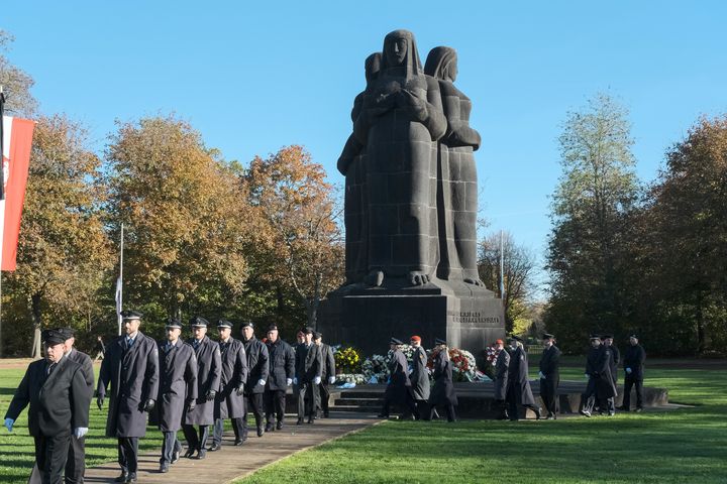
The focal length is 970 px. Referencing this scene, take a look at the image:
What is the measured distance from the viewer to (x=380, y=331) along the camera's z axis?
79.0ft

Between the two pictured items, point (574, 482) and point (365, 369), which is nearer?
point (574, 482)

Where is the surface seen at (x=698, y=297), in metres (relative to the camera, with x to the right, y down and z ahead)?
(19.23, 3.22, 55.69)

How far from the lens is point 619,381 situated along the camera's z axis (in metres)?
31.5

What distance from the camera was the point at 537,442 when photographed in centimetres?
1536

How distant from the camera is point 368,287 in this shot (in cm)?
2478

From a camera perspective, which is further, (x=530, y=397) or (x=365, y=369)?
(x=365, y=369)

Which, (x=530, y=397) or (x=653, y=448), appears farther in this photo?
(x=530, y=397)

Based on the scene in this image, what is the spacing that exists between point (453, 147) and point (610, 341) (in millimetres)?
7291

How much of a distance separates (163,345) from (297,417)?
22.4ft

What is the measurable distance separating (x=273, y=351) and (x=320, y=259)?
137 feet

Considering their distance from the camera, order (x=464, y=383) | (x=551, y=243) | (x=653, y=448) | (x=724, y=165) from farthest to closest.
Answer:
(x=551, y=243) → (x=724, y=165) → (x=464, y=383) → (x=653, y=448)

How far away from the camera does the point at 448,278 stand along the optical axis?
25.6 metres

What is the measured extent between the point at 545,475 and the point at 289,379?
6.80 metres

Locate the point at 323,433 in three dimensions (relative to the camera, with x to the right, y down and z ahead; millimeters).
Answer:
(-681, 3267, 16547)

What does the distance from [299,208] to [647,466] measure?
4888 centimetres

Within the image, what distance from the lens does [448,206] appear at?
25.9m

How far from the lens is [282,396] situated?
17359 millimetres

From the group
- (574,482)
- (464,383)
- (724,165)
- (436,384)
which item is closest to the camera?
(574,482)

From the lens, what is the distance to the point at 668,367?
149ft

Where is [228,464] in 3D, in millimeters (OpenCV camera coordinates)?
(-1761, 2909, 12664)

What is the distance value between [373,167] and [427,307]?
3.98 metres

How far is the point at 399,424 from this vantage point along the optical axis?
1816 centimetres
